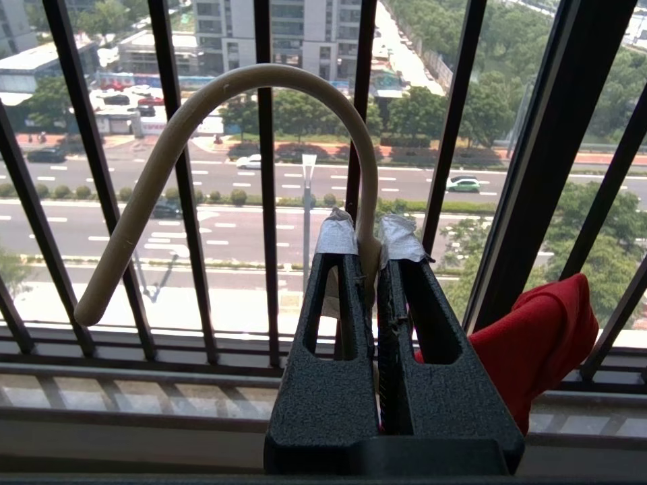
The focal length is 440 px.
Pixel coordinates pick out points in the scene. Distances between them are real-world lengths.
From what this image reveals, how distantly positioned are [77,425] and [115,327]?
0.545 feet

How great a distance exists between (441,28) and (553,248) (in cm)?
34.1

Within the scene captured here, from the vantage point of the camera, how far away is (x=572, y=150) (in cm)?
50.0

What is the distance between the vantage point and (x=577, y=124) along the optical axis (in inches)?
19.14

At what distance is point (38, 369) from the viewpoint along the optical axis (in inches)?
29.21

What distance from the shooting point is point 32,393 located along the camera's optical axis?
0.729 metres

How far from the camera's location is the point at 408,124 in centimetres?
53.0

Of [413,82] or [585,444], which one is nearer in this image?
[413,82]

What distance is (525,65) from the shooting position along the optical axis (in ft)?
1.609

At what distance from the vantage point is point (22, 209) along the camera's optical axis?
62.2 centimetres

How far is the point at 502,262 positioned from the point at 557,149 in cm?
15.9

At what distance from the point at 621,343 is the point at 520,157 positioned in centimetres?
41.4

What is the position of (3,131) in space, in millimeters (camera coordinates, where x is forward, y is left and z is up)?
(543, 388, 135)

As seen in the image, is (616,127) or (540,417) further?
(540,417)

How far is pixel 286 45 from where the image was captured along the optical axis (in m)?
0.490

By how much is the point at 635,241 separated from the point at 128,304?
0.771 meters

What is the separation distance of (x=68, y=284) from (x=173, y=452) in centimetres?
33.1

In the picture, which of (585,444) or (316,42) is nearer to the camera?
(316,42)

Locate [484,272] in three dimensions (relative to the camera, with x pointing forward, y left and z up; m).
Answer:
(0.627, -0.229, -0.043)

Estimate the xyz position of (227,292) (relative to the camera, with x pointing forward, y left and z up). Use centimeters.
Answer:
(70.4, 15.1, -7.8)

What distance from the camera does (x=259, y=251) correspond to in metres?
0.654
